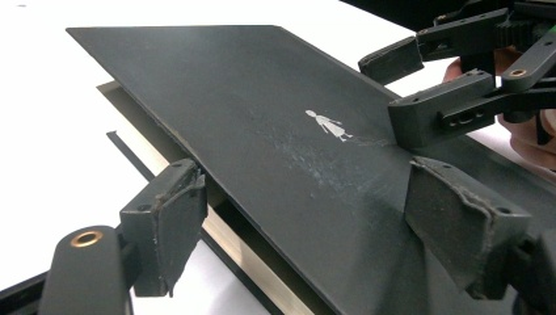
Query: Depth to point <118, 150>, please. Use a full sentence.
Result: The distance from the camera to point <118, 150> is 179 mm.
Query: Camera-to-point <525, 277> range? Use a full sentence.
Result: In this image, the depth of point <525, 277> is roughly 61 mm.
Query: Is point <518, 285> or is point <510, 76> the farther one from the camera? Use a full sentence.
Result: Seen from the camera, of point <518, 285> and point <510, 76> the further one is point <510, 76>.
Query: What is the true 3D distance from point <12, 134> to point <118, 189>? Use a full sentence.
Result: Point <12, 134> and point <118, 189> are 63 mm apart.
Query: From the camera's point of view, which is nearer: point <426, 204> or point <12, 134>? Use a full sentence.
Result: In this photo, of point <426, 204> and point <12, 134>, the one closer to the camera is point <426, 204>.
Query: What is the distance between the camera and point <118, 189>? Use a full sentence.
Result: The distance from the camera to point <118, 189> is 158 mm.
